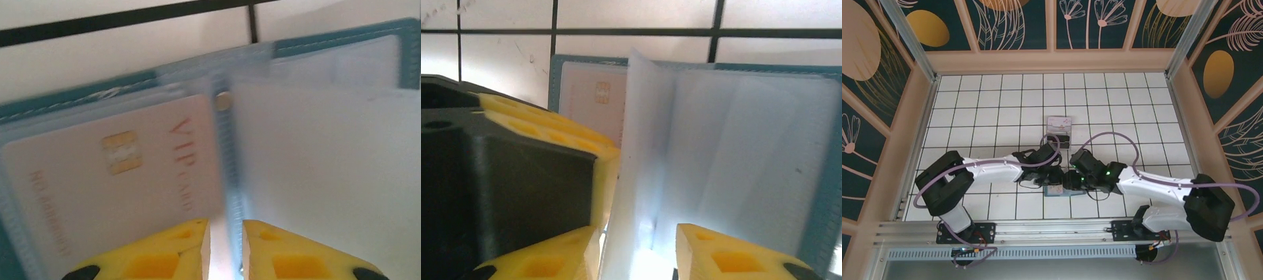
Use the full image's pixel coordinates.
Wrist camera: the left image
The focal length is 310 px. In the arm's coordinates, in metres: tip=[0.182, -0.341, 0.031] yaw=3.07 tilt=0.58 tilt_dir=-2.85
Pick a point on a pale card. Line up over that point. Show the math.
Pale card: pixel (113, 181)
Going straight down, the gripper lands at: (205, 212)
Gap right in the image ≈ -0.027 m
Gap up in the image ≈ 0.018 m
Image right, in the arm's axes = (cos(yaw), sin(yaw)) = (cos(3.07), sin(3.07)) = (-0.997, 0.072)
Image up, in the arm's axes = (-sin(yaw), cos(yaw)) = (-0.072, -0.997)
Move = gap right × image right + gap up × image up = -0.027 × (-0.997, 0.072) + 0.018 × (-0.072, -0.997) = (0.026, -0.020) m
New position = tip + move = (0.182, -0.341) + (0.026, -0.020) = (0.208, -0.361) m
Length of the move = √(0.026² + (-0.020)²) = 0.033 m
Already lined up (within 0.02 m)? 0.033 ≥ 0.02, so no
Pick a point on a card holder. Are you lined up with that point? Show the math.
Card holder: pixel (329, 40)
Going straight down, the gripper lands at: (205, 212)
Gap right in the image ≈ 0.059 m
Gap up in the image ≈ 0.055 m
Image right, in the arm's axes = (cos(yaw), sin(yaw)) = (cos(3.07), sin(3.07)) = (-0.997, 0.072)
Image up, in the arm's axes = (-sin(yaw), cos(yaw)) = (-0.072, -0.997)
Move = gap right × image right + gap up × image up = 0.059 × (-0.997, 0.072) + 0.055 × (-0.072, -0.997) = (-0.063, -0.051) m
New position = tip + move = (0.182, -0.341) + (-0.063, -0.051) = (0.119, -0.392) m
Length of the move = √((-0.063)² + (-0.051)²) = 0.081 m
Lined up (within 0.02 m)? 0.081 ≥ 0.02, so no
